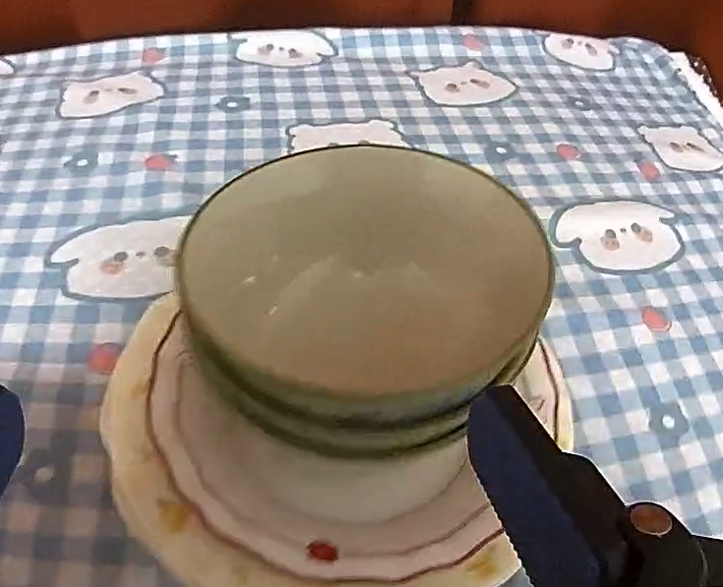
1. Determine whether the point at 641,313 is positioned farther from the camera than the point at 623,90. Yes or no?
No
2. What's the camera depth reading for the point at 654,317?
Looks like 37.2 cm.
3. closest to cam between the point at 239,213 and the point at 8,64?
Should be the point at 239,213.
